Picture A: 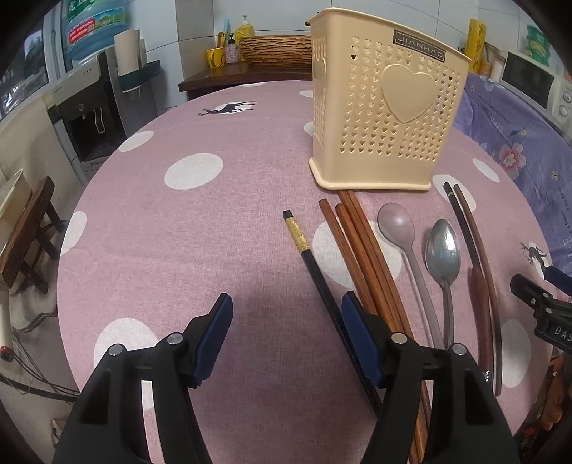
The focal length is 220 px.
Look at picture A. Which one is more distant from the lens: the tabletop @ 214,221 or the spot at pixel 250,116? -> spot at pixel 250,116
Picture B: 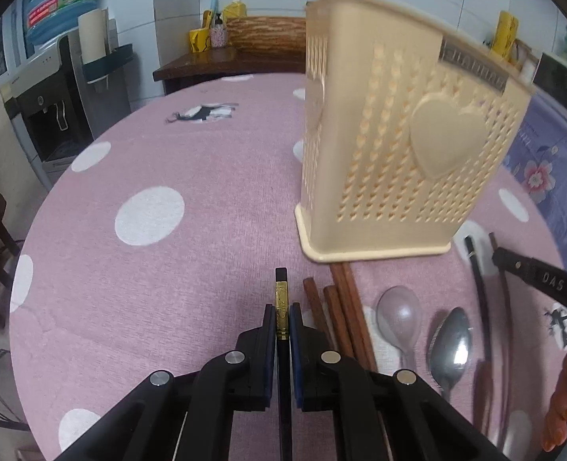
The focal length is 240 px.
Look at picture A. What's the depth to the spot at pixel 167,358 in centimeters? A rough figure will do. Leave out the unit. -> 6
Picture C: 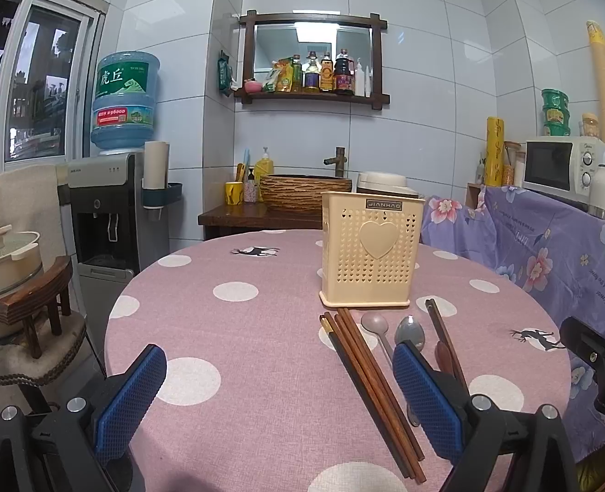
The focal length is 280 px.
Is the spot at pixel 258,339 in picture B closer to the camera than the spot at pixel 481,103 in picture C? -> yes
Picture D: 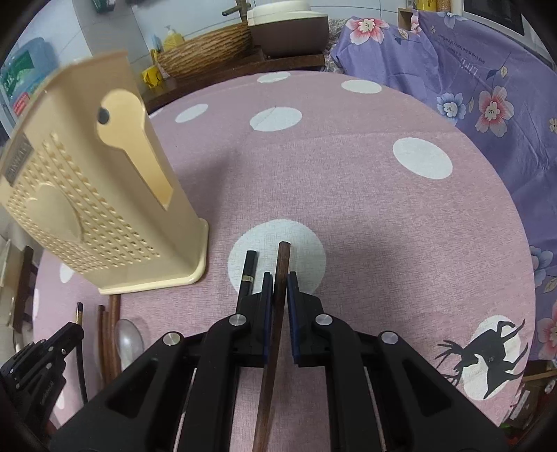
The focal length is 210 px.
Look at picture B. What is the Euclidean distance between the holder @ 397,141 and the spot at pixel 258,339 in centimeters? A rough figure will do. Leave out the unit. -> 11
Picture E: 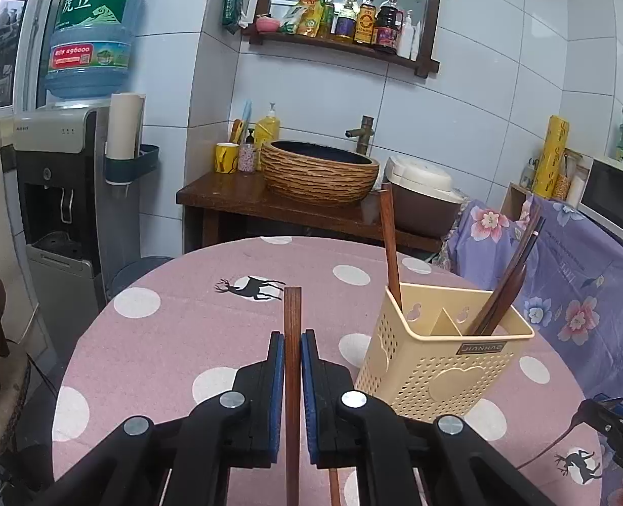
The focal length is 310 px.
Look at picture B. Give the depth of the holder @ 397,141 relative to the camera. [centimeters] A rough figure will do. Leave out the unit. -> 10
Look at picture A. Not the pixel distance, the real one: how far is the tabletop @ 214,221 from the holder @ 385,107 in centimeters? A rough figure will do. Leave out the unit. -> 17
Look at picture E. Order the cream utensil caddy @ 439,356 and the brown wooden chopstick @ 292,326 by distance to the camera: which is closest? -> brown wooden chopstick
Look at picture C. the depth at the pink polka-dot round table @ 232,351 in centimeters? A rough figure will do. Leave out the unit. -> 28
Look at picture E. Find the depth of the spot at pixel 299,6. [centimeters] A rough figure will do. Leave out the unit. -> 89
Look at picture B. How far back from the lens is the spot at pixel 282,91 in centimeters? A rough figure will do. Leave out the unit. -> 39
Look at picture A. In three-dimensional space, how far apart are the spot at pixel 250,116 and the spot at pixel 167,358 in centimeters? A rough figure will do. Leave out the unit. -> 35
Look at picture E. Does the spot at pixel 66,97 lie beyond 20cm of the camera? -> yes
